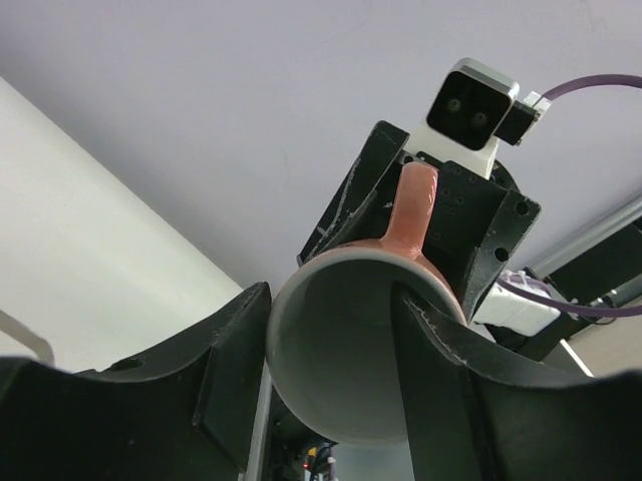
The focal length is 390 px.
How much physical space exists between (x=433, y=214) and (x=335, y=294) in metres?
0.099

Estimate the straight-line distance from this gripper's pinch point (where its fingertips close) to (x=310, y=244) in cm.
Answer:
10.4

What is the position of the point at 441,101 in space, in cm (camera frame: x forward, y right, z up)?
(24.6, 7.3, 8.8)

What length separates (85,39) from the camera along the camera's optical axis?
60.1cm

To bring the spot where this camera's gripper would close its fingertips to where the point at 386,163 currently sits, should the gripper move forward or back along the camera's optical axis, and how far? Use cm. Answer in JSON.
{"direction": "forward", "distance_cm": 8.0}

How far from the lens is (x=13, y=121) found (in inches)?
20.92

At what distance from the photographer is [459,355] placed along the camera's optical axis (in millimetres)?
80

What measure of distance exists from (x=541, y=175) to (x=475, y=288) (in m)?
0.636

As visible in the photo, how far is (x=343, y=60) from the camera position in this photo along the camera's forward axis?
62.7cm

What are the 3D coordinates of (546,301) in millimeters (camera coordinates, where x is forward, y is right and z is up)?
(454, 257, -70)

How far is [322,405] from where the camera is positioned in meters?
0.148

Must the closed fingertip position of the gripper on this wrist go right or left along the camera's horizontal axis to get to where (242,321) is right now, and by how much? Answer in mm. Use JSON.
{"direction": "left", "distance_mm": 24}

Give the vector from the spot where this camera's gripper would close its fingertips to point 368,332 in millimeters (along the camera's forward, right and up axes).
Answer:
(28, 18, -22)

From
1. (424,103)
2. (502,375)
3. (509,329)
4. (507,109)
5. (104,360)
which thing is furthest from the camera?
(424,103)

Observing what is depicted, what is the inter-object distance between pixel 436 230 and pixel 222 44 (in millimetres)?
532

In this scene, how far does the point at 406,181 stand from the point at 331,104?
551 millimetres

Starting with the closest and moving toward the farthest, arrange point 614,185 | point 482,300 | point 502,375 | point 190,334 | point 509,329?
point 502,375 → point 190,334 → point 482,300 → point 509,329 → point 614,185

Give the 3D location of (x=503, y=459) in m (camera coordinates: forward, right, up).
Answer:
(0.058, 0.027, -0.033)

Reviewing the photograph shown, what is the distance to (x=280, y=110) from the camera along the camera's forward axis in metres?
0.657

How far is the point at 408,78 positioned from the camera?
64.2 centimetres

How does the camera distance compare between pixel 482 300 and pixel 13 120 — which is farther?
pixel 13 120

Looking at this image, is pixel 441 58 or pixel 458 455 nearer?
pixel 458 455

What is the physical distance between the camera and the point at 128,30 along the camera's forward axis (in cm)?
59.8

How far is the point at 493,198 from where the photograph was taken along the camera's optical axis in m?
0.236

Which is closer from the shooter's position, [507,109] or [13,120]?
[507,109]

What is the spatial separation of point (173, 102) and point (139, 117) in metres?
0.063

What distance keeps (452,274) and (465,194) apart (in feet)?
0.161
